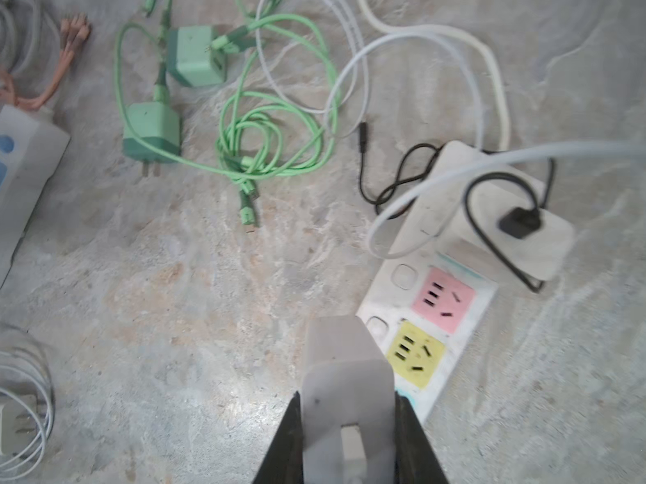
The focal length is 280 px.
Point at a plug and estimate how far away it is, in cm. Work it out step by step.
Pixel: (519, 223)
Endpoints: (513, 209), (529, 235)
Apparent size = sqrt((529 - 513)^2 + (235 - 209)^2) = 31 px
Actual size: about 1.4 cm
Depth = focal length * actual size / apparent size = 280 * 1.4 / 31 = 12.6 cm
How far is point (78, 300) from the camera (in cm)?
28.3
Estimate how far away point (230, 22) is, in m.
0.279
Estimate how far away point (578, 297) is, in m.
0.213
